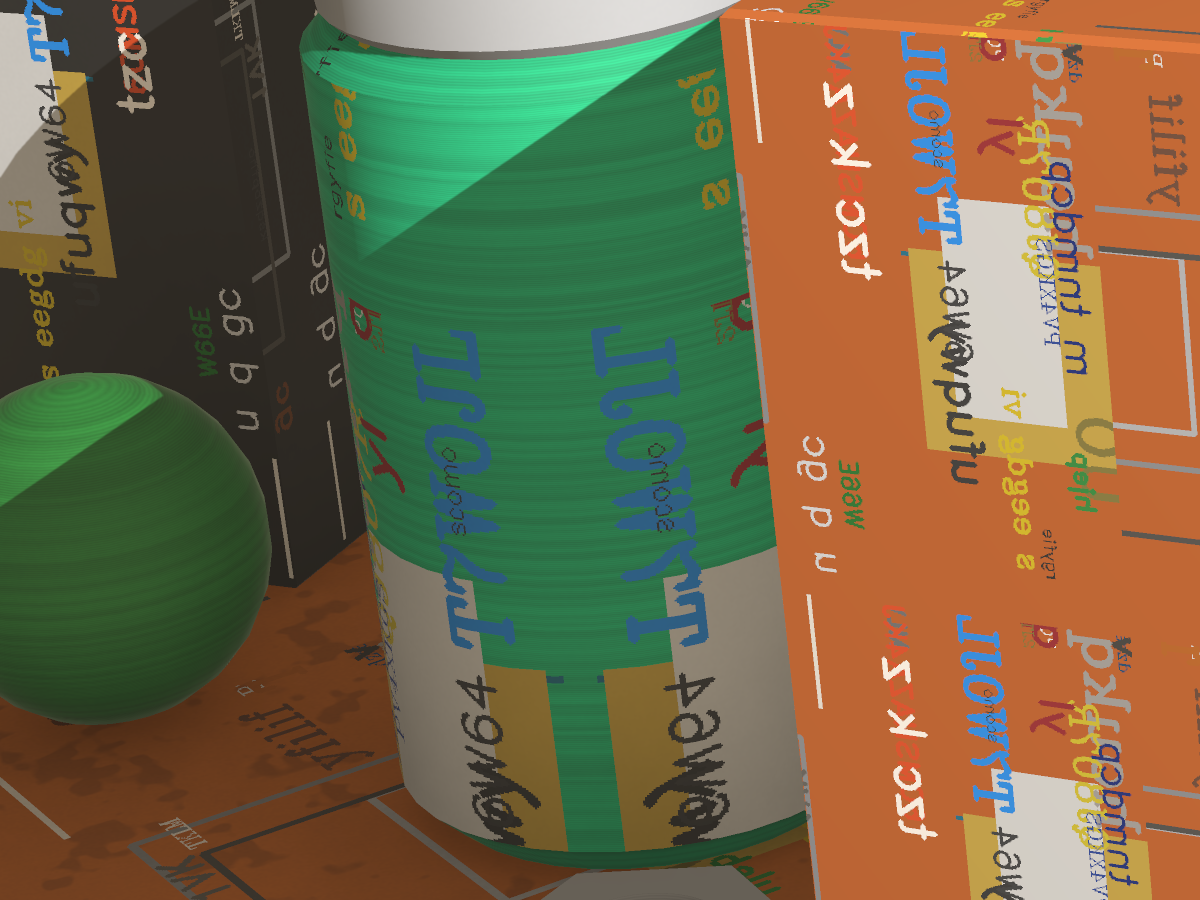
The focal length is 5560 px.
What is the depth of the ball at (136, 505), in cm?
89.4
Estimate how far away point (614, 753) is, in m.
0.819
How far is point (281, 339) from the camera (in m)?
0.930
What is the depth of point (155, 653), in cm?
87.5
